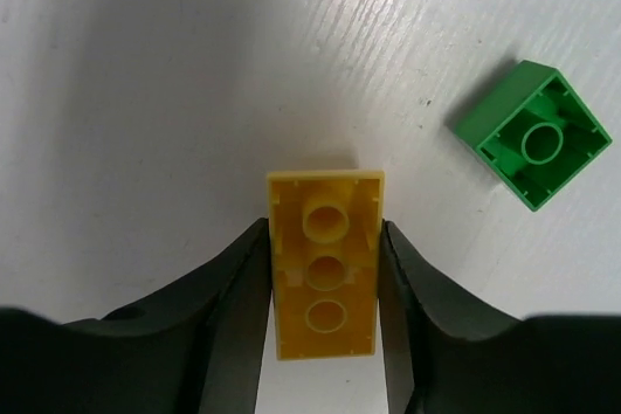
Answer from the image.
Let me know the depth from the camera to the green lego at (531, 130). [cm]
13.2
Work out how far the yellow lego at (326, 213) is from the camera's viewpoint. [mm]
133
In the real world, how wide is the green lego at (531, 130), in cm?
3.6
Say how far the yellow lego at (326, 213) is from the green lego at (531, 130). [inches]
2.5
